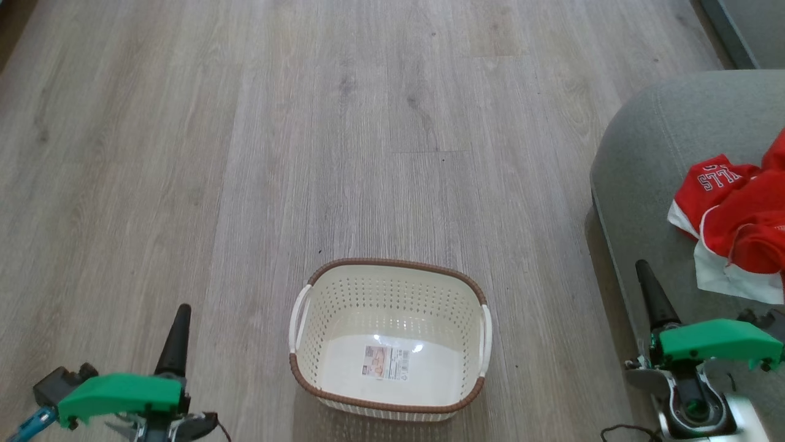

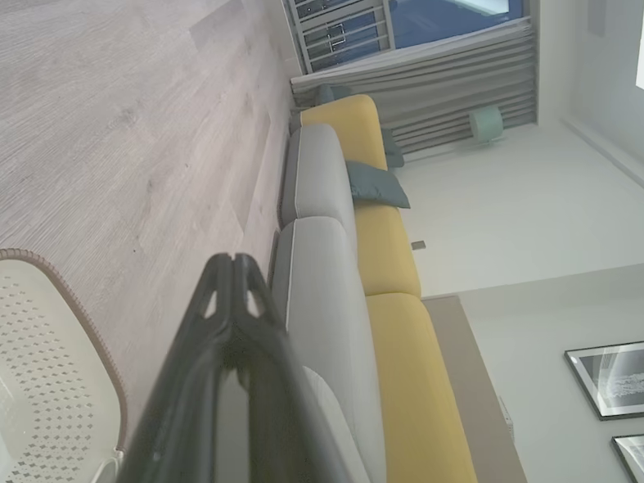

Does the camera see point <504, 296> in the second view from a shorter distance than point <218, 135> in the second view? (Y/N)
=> N.
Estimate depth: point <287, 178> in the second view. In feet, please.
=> About 8.1 feet.
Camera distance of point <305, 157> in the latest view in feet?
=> About 8.7 feet.
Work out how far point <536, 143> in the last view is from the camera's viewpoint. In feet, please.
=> About 13.6 feet.
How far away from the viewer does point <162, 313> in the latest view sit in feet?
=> About 2.9 feet.
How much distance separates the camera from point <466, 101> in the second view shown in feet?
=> About 13.8 feet.
